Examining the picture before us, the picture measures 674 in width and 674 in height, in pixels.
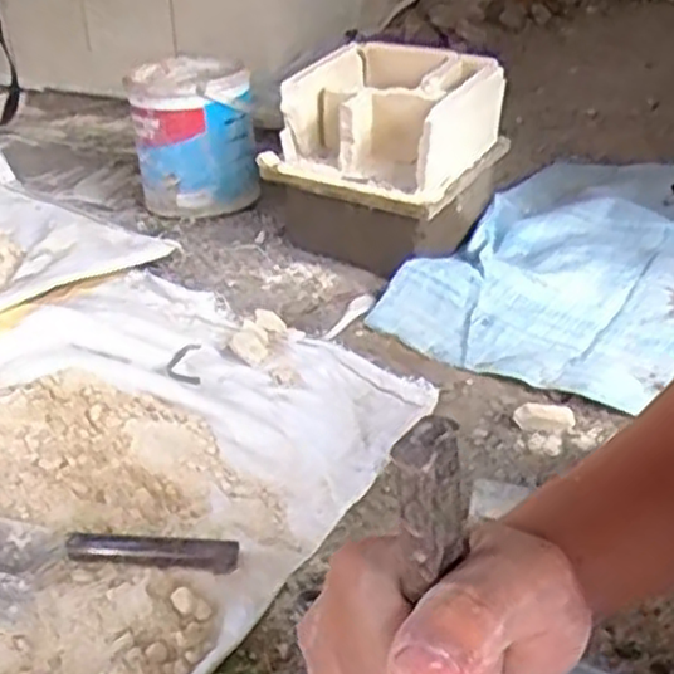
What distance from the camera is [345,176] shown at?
112.8cm

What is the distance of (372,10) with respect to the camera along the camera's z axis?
7.619 ft

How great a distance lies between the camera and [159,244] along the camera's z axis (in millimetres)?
1213

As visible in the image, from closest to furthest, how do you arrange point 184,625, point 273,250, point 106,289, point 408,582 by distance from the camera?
1. point 408,582
2. point 184,625
3. point 106,289
4. point 273,250

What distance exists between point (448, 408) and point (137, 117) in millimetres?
665

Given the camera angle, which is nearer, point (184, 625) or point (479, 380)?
point (184, 625)

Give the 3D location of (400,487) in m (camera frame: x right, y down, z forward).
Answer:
(0.016, 0.037, 0.219)

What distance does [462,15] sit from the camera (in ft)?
7.196

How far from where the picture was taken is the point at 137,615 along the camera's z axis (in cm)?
65.8

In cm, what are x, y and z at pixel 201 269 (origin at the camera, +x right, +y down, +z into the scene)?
(-18.1, -9.0, 118.5)

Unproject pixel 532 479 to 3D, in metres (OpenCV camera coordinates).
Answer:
(0.183, 0.134, 0.829)

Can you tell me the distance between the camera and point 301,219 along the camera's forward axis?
125.0 cm

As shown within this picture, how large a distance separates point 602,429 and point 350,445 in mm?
249

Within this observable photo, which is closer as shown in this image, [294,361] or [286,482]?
[286,482]

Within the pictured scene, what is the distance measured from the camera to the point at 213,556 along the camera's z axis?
2.285 feet

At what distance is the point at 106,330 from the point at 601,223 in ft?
2.177

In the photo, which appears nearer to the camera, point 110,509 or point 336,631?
point 336,631

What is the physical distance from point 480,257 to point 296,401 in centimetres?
36.9

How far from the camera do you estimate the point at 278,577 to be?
2.311 feet

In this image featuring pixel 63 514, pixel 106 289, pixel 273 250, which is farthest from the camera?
pixel 273 250

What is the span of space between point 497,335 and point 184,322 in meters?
0.363

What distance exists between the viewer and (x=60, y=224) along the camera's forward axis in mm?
1257

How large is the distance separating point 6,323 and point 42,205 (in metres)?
0.405
